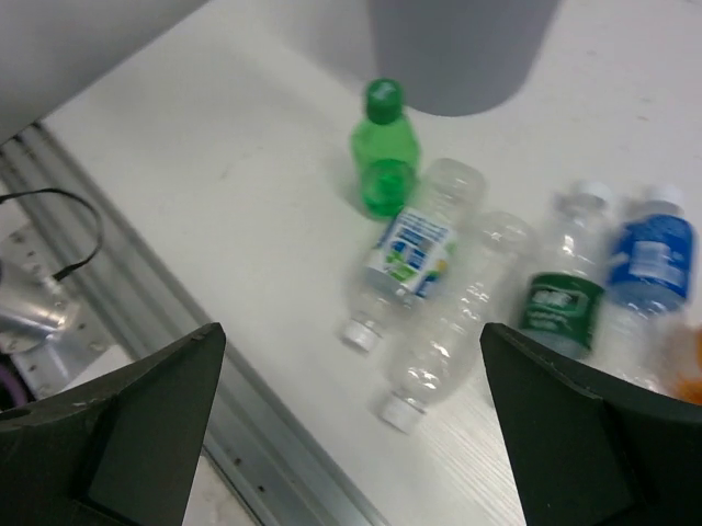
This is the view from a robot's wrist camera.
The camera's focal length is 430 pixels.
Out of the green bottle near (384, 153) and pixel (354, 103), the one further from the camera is pixel (354, 103).
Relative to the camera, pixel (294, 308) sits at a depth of 43.1 centimeters.
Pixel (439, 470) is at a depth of 36.3 centimeters.
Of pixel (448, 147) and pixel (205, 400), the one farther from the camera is pixel (448, 147).
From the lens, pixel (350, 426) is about 38.4 centimeters away.
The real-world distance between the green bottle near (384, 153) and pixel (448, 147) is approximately 15.3 centimeters.
